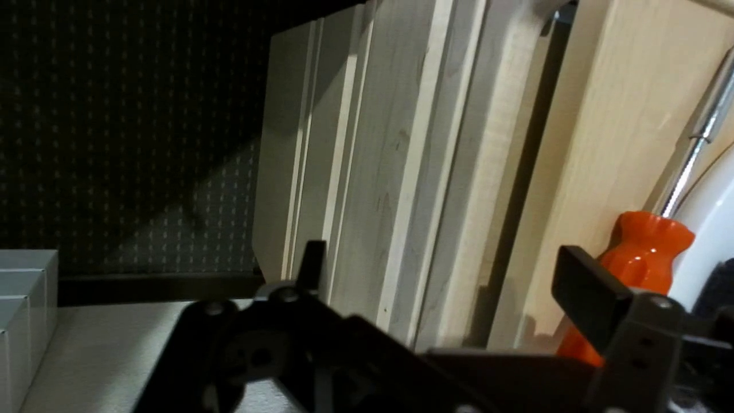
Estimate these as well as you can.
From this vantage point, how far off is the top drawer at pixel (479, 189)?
21.9 centimeters.
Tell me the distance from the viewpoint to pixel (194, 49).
79.6 centimeters.
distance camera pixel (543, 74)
20.8 centimeters.
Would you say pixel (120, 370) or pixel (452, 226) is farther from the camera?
Pixel (120, 370).
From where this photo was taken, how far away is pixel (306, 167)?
53.0 centimeters.
